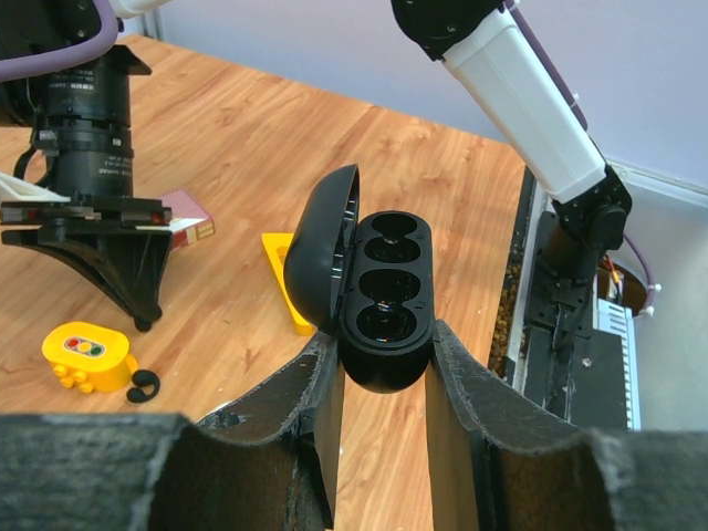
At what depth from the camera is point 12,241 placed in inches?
13.76

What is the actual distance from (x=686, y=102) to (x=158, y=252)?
0.71 metres

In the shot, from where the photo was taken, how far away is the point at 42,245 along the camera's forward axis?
355 mm

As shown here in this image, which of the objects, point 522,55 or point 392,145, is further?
point 392,145

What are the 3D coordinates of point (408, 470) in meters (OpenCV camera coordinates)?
(0.043, 0.160, 0.368)

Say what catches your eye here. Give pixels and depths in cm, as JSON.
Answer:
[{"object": "black charging case", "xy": [392, 278], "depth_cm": 13.0}]

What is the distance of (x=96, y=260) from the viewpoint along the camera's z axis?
0.37 m

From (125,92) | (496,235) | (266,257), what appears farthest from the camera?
(496,235)

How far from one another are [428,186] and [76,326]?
43.0 centimetres

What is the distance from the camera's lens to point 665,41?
610 mm

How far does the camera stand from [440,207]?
60.8 cm

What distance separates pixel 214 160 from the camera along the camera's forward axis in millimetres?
623

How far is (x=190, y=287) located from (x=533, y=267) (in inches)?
14.59

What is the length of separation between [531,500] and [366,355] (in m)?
0.06

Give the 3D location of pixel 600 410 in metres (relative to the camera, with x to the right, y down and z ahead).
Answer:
(0.224, 0.132, 0.415)

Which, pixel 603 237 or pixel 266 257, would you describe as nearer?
pixel 603 237

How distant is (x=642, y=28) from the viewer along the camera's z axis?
61.2 cm

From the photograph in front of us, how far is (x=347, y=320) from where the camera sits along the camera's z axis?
0.12 meters
